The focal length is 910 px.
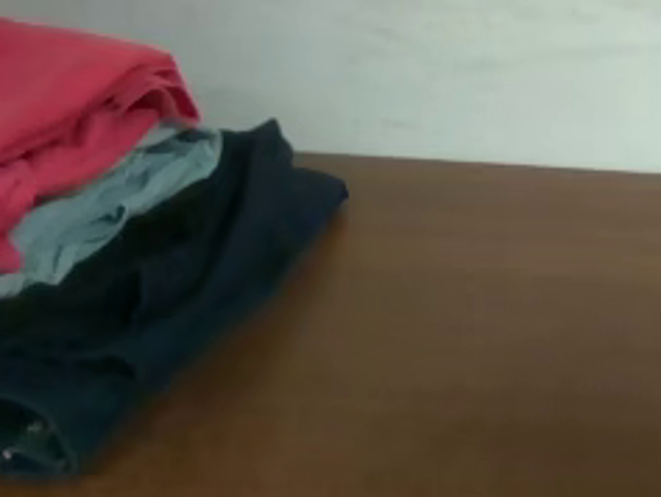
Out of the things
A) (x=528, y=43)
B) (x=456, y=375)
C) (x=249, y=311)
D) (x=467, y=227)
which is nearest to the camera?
(x=456, y=375)

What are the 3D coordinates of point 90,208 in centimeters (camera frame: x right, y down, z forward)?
(-10.5, -1.8, 44.3)

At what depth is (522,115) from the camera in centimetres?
60.5

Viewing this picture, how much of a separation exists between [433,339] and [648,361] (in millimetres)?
104

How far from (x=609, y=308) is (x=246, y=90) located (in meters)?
0.298

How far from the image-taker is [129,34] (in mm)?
628

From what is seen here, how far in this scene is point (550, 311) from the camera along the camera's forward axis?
0.455 m

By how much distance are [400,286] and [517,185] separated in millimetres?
150

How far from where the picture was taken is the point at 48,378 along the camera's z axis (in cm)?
37.9

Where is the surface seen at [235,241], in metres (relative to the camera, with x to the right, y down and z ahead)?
(-0.042, -0.003, 0.446)

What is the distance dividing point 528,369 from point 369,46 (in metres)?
0.275

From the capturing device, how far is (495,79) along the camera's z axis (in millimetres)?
596

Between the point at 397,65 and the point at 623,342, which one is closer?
the point at 623,342

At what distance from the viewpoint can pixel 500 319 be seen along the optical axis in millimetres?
452

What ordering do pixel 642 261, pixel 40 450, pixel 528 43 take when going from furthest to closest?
1. pixel 528 43
2. pixel 642 261
3. pixel 40 450

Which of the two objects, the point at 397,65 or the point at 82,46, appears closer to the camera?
the point at 82,46

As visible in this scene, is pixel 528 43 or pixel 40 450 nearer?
pixel 40 450

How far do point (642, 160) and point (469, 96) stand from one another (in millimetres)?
128

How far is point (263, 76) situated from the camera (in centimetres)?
62.5

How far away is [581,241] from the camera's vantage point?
0.521 meters

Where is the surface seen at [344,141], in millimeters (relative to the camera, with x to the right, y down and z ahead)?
(12, -74, 636)

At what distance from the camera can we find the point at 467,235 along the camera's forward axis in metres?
0.529

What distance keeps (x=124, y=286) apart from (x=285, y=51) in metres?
0.247
